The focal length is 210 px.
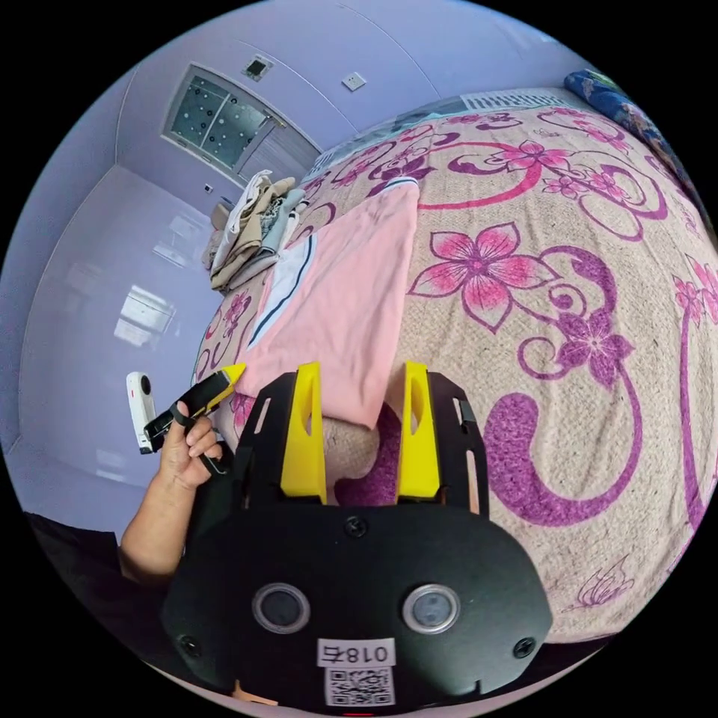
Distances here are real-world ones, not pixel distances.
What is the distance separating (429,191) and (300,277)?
23.8 centimetres

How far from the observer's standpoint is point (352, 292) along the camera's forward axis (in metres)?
0.239

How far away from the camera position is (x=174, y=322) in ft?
5.172

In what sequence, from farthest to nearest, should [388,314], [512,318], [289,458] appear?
1. [388,314]
2. [512,318]
3. [289,458]

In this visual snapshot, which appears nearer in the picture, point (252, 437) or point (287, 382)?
point (252, 437)

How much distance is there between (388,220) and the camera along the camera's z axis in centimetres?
23.0

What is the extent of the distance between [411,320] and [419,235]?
114mm

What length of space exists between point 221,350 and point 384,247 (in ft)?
1.500

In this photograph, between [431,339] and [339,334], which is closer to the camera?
[431,339]

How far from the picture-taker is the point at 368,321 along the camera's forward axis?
20.9 cm

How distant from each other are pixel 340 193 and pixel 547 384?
0.556 m

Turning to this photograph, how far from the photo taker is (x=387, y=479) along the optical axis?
0.142 m

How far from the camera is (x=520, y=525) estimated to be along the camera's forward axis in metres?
0.082

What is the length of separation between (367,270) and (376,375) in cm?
13.5

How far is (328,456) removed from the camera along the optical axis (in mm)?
177

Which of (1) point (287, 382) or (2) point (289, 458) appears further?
(1) point (287, 382)

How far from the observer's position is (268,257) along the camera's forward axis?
465mm

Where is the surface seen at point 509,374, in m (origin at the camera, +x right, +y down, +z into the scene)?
(0.099, 0.005, 0.121)

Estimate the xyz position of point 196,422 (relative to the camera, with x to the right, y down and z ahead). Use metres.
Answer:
(-0.225, 0.076, 0.228)

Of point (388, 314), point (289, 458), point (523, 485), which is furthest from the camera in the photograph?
point (388, 314)

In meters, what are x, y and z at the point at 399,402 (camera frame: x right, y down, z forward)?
(0.028, 0.027, 0.158)

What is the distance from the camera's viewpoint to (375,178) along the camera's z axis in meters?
0.340
